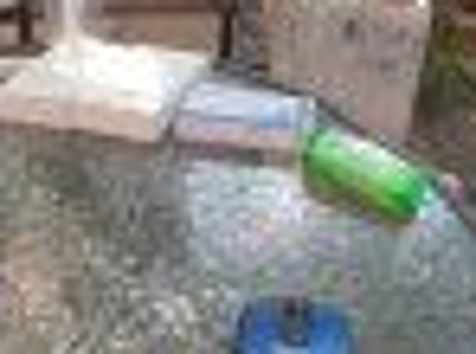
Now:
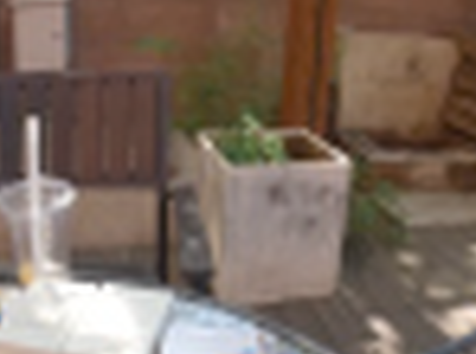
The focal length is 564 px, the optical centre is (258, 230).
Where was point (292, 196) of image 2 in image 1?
[368, 35]
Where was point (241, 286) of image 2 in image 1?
hidden
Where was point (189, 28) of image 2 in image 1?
out of view
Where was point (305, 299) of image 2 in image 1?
hidden
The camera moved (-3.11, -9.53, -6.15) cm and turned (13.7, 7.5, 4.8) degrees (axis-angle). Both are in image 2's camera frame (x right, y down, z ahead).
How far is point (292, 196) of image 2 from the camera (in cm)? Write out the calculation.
Same point in image 1: (368, 35)
Lens distortion: too large to triangulate
Depth ≈ 178.2 cm
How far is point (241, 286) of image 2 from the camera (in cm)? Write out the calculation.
Same point in image 1: hidden, so can't triangulate
Depth ≈ 188.1 cm
